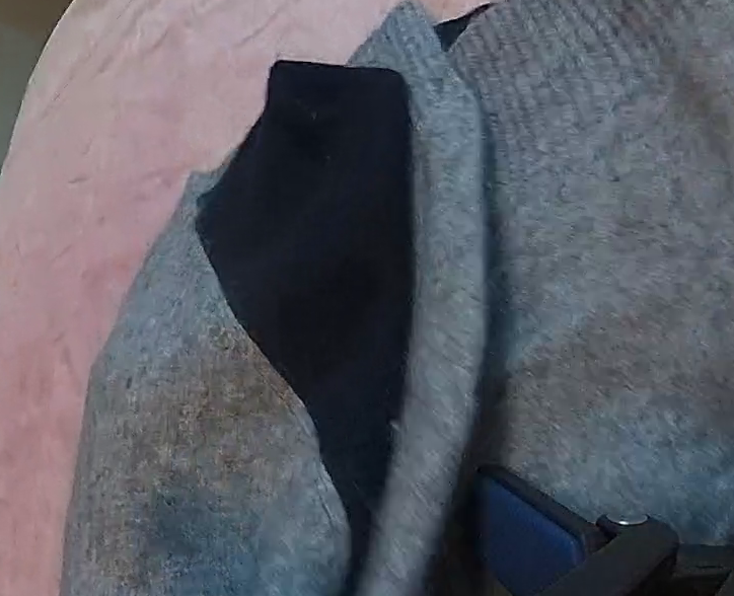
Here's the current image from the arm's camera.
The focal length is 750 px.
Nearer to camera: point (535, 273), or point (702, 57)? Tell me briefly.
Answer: Pretty sure it's point (702, 57).
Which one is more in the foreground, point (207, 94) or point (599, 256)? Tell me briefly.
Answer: Closer: point (599, 256)
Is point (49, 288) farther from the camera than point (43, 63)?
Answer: no
